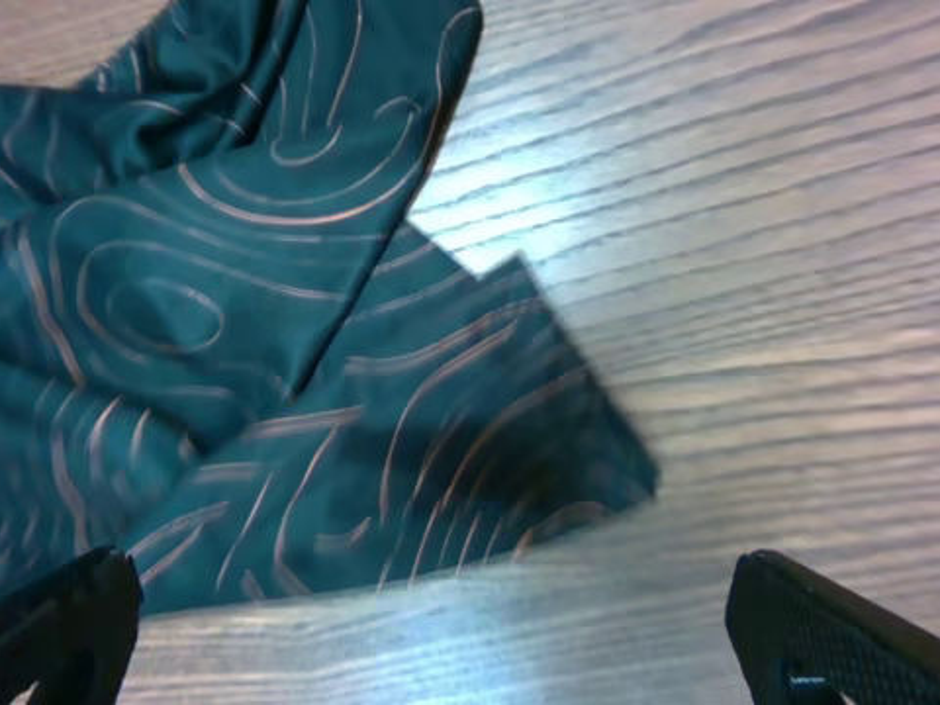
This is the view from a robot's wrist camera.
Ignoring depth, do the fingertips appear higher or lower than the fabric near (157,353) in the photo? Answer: lower
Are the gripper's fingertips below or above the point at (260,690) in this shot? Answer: above
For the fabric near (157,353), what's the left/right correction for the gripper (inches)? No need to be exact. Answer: left 4
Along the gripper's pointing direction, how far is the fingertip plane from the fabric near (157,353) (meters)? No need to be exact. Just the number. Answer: 0.15
